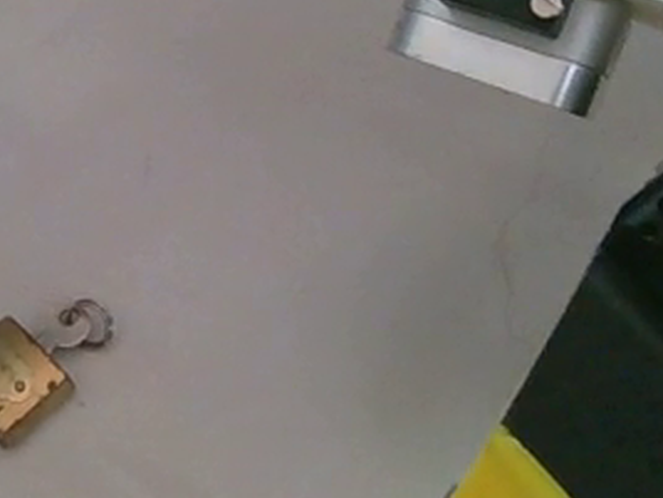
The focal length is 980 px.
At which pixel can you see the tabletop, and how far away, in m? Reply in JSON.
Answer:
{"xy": [127, 8], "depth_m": 0.350}

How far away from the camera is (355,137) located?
316 millimetres

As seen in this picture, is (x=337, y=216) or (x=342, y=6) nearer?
(x=337, y=216)

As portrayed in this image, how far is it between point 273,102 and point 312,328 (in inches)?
3.35

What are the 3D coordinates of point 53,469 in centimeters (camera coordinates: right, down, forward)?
(-7.5, 6.0, 25.6)

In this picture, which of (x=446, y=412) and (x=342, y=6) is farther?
(x=342, y=6)

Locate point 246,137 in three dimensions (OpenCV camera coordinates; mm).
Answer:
(-28, -36, 316)

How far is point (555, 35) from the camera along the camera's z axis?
18.0 centimetres

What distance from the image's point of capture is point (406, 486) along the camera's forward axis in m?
0.255

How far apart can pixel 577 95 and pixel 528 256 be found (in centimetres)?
11.2

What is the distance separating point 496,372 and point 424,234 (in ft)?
0.156

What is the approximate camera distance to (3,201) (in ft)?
0.996

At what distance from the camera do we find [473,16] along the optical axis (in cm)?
18.4

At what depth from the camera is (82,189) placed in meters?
0.306

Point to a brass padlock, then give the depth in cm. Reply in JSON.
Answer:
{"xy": [3, 385], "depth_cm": 25.5}

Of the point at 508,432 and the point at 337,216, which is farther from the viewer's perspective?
the point at 337,216

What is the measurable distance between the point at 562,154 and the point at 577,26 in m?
0.133

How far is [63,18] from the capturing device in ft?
1.142

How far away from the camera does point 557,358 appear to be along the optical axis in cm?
18.2
